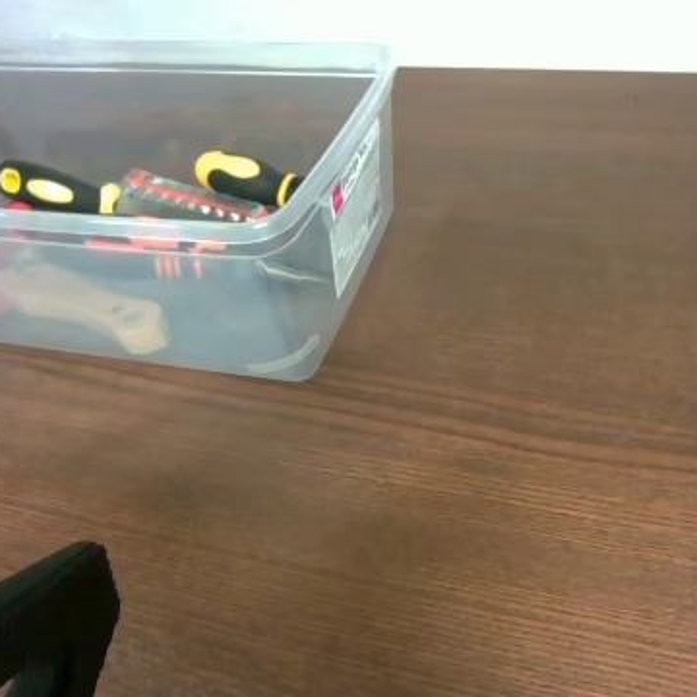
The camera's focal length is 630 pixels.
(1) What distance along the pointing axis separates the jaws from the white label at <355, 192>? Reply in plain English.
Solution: It's 24.1 cm.
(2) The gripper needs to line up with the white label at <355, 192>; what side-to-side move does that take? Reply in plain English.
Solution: 3.2 cm left, more or less.
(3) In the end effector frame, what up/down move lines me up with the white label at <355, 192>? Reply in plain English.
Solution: Nudge it 1.1 cm up.
